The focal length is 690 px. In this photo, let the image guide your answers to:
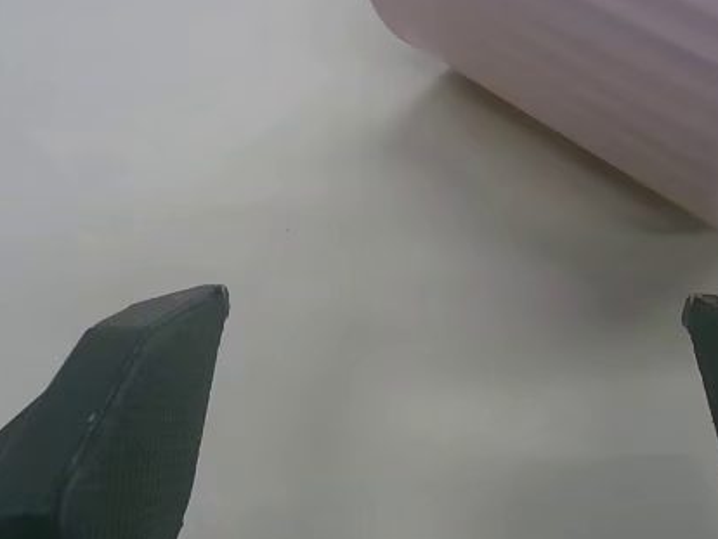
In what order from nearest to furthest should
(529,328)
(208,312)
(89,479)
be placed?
(89,479)
(208,312)
(529,328)

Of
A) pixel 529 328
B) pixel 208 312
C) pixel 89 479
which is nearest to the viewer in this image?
pixel 89 479

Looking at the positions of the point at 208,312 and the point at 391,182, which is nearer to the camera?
the point at 208,312

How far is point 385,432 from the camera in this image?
12.5cm

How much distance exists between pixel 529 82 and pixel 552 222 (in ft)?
0.107

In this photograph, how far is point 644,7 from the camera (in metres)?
0.105

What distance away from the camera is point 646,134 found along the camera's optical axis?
11.5cm

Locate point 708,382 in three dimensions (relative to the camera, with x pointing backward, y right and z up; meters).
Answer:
(-0.091, 0.049, -0.016)

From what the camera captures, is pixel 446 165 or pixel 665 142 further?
pixel 446 165

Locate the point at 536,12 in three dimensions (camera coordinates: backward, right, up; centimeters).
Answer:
(-11.9, 3.2, 4.6)

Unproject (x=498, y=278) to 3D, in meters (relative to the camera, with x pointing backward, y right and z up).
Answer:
(-0.143, 0.030, -0.002)

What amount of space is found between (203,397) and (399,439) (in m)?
0.044

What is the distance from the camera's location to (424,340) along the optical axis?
0.138 m

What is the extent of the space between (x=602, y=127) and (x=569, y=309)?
0.036 metres

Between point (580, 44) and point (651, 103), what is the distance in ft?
0.053

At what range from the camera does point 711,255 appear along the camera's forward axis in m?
0.133

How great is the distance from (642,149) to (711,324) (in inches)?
1.59

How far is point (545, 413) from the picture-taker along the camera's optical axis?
12.0 centimetres

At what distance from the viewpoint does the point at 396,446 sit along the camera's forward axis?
0.404 feet

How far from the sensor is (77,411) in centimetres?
6.5

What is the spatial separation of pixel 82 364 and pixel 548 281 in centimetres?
9.6

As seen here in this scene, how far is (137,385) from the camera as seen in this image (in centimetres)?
7.0

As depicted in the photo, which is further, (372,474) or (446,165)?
(446,165)
